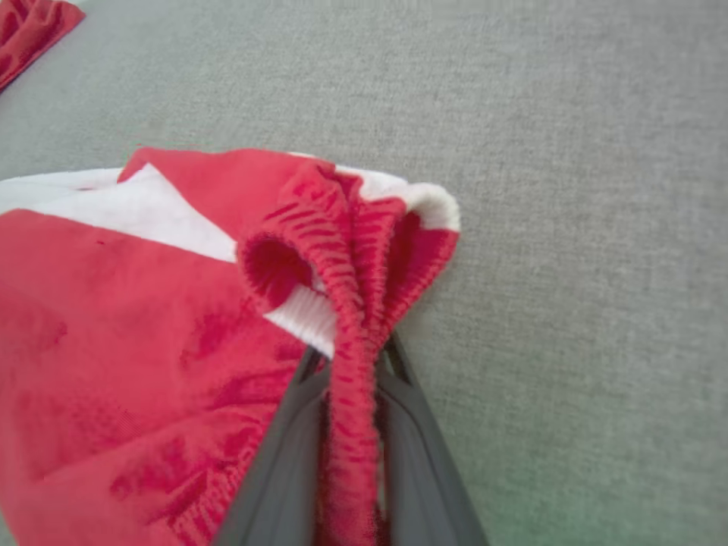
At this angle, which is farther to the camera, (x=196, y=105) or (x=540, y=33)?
(x=196, y=105)

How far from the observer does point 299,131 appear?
0.161 metres

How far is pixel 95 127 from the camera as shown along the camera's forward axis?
23.2 centimetres

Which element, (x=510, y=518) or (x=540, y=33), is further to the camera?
(x=540, y=33)

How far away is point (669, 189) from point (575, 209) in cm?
2.4

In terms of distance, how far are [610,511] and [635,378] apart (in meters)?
0.032

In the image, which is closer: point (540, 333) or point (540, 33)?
point (540, 333)

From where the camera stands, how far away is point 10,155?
0.835 ft

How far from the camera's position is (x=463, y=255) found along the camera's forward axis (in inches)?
4.51

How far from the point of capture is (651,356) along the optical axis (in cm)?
8.9

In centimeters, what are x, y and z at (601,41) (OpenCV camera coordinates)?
(8.2, -8.0, 13.2)

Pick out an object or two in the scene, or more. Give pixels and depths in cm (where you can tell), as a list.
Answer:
- waistband (344, 249)
- bed (632, 227): 10.3 cm
- shorts (64, 318): 13.5 cm

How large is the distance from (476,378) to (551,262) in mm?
39

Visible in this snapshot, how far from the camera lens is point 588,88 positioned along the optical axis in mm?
125

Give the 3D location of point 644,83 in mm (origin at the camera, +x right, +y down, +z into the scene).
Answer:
(88, -59, 120)

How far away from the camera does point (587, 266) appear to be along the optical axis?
0.336 ft

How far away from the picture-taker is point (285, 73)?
18.3 centimetres

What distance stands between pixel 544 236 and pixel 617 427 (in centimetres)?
5.3
